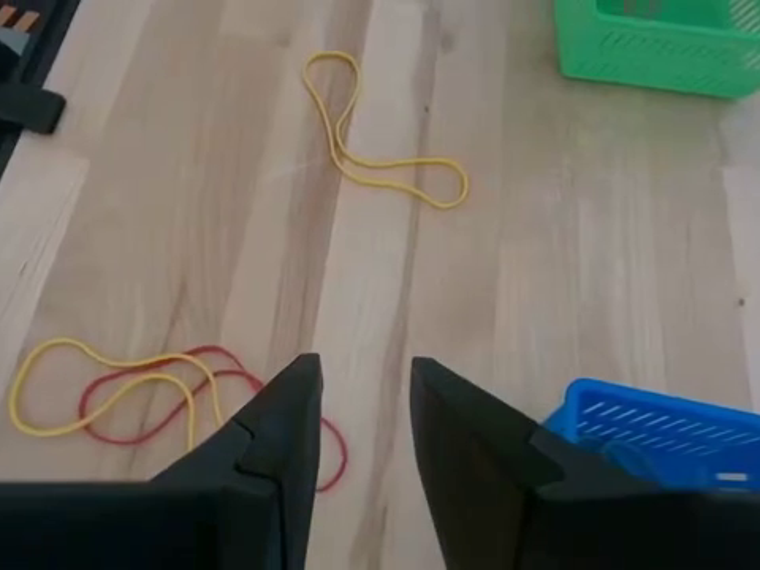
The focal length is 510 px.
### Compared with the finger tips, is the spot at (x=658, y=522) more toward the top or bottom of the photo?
Bottom

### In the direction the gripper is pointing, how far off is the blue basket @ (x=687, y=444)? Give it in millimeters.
98 mm

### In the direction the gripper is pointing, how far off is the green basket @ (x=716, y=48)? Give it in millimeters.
227 mm

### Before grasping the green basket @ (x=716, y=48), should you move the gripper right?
Yep

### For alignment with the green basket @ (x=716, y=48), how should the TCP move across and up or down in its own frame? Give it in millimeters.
Right: 217 mm, up: 81 mm

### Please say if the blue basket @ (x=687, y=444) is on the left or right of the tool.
Right

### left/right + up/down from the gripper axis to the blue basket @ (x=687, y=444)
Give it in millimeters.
Right: 158 mm, down: 95 mm

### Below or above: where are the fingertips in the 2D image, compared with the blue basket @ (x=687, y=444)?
Above

